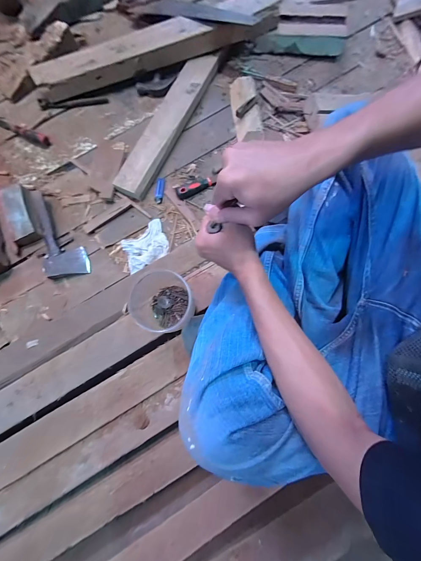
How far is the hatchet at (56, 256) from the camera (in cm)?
66.0
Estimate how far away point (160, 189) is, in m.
0.69
